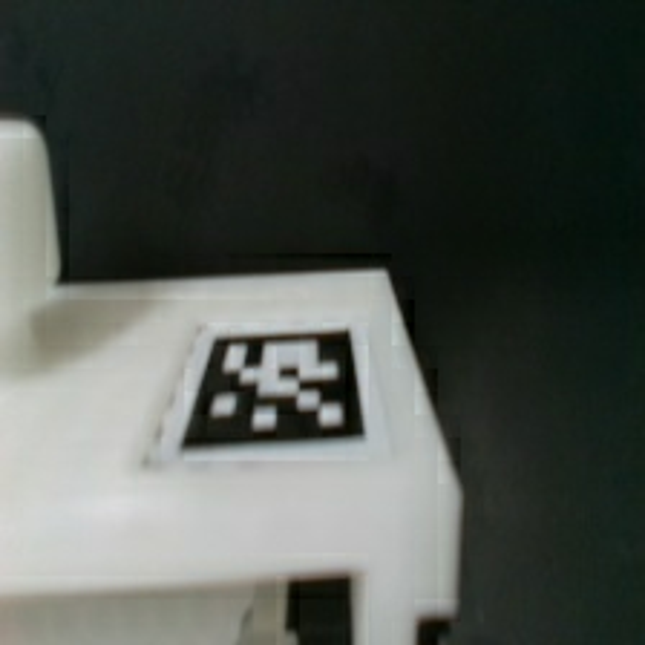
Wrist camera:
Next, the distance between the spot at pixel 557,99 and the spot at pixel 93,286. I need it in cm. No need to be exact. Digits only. 9
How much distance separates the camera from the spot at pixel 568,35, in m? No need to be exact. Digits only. 0.08
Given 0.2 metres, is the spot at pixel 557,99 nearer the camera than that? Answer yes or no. Yes.
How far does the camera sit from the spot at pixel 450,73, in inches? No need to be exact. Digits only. 3
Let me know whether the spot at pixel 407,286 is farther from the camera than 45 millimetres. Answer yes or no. Yes.
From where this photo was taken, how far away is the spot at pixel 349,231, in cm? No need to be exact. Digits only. 9
